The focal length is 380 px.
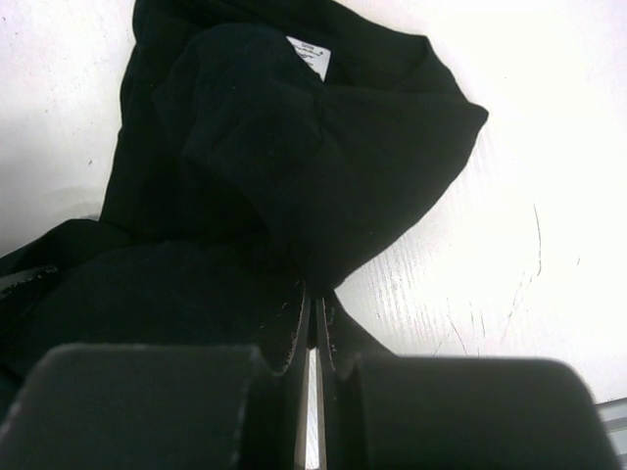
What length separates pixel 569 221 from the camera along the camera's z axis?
0.26 meters

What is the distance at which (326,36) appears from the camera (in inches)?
9.14

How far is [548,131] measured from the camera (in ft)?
0.83

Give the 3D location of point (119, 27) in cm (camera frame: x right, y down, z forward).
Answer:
(-12.6, -13.7, 24.3)

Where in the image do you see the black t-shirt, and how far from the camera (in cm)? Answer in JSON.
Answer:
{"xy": [295, 166], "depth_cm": 19.4}

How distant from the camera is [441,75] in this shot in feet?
0.76

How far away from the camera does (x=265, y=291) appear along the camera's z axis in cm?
22.3

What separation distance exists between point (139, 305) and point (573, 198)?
29.2cm

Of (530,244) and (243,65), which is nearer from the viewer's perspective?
(243,65)

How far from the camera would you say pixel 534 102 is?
0.25 m

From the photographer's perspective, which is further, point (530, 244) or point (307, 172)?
point (530, 244)

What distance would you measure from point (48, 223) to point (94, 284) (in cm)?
7.3

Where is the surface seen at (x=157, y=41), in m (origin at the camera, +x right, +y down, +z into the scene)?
(-0.095, -0.119, 0.227)

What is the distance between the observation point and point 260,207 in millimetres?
196

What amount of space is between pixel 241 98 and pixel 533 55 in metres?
0.19

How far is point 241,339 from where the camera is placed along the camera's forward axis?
0.22m

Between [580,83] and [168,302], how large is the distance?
0.973 feet

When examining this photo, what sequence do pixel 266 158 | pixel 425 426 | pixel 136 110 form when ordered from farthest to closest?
pixel 136 110, pixel 266 158, pixel 425 426
